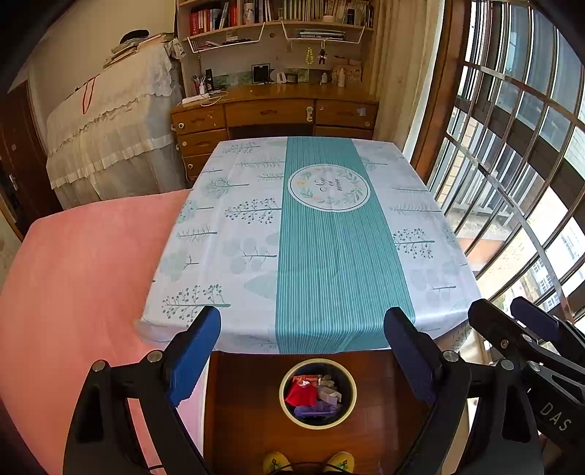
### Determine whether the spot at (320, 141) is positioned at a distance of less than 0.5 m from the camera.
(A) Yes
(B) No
(B) No

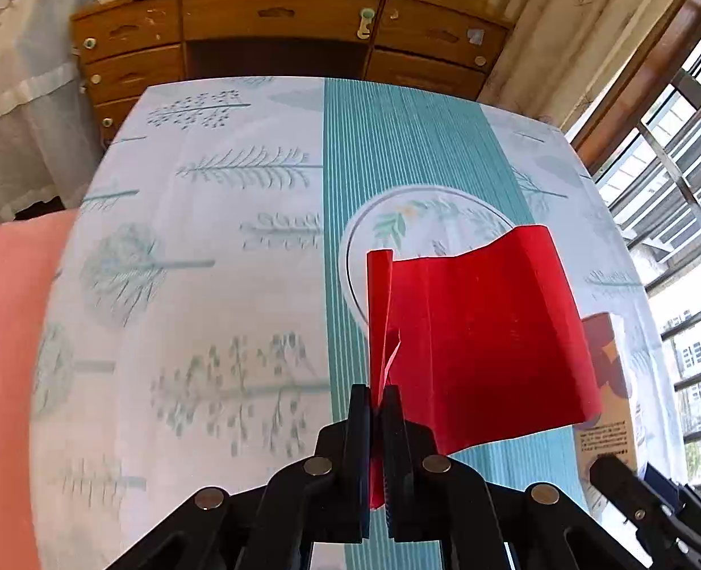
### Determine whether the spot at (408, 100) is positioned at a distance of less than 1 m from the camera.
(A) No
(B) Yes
(B) Yes

